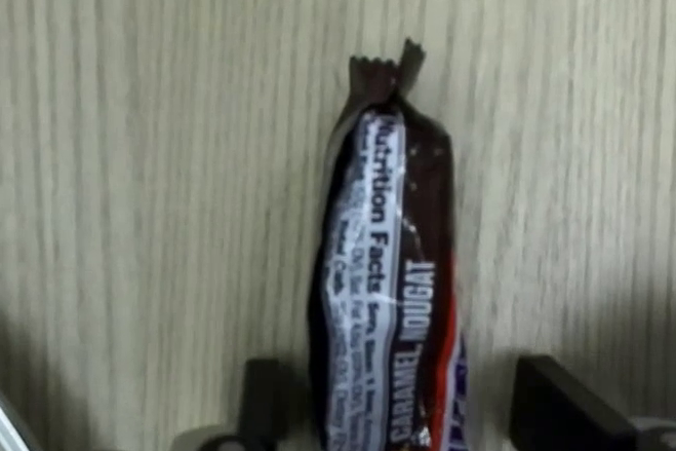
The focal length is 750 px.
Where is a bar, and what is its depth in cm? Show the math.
Position in the image: (390, 267)
Endpoints: (308, 312), (457, 301)
Apparent size = sqrt((457 - 308)^2 + (312 - 301)^2) = 149 px
True size ≈ 2.9 cm
Depth = focal length * true size / apparent size = 750 * 2.9 / 149 = 14.6 cm
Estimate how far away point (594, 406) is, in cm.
13.7
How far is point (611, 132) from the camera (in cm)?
16.2
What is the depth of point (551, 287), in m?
0.166
